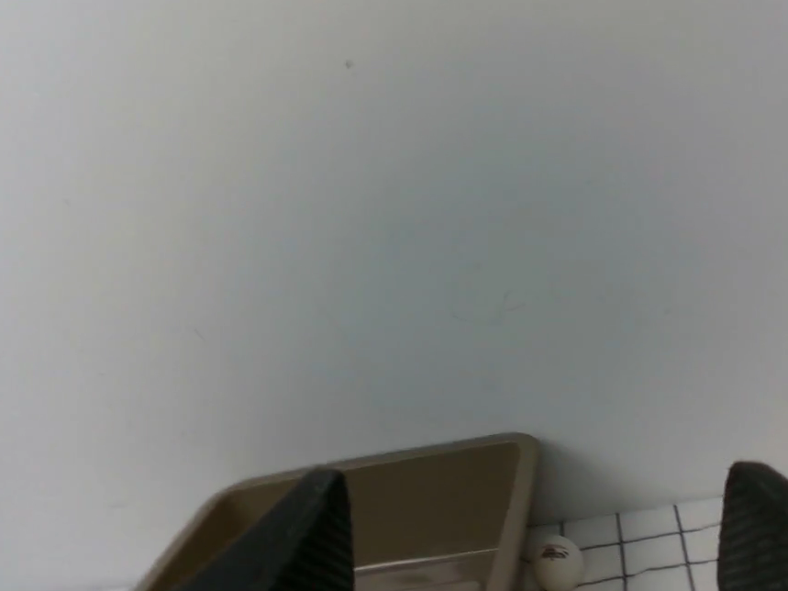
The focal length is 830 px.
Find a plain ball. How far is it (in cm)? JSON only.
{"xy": [559, 565], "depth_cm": 61.2}
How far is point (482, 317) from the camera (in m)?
0.646
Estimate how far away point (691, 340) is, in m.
0.632
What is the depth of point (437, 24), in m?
0.555
